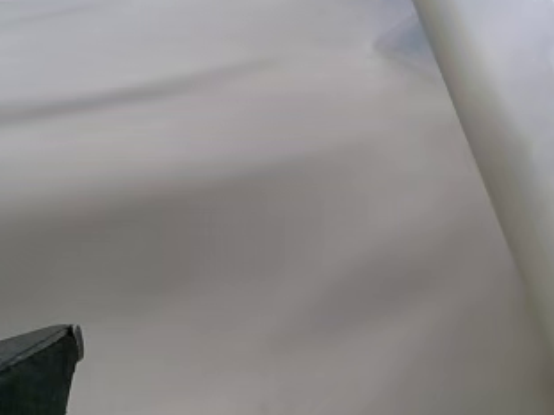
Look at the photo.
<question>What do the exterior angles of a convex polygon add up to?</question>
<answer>The exterior angles of a convex polygon, one at each vertex, add up to 360 degrees.</answer>
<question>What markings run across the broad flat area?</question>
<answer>Soft, blurry grey shadows</answer>
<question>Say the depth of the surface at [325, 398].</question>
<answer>About 20.6 cm</answer>
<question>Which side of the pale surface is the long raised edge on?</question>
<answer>The right side</answer>
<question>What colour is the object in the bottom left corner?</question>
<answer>Dark grey or black</answer>
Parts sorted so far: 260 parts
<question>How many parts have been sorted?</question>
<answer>260 parts</answer>
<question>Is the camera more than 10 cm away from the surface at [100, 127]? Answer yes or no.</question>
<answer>Yes</answer>
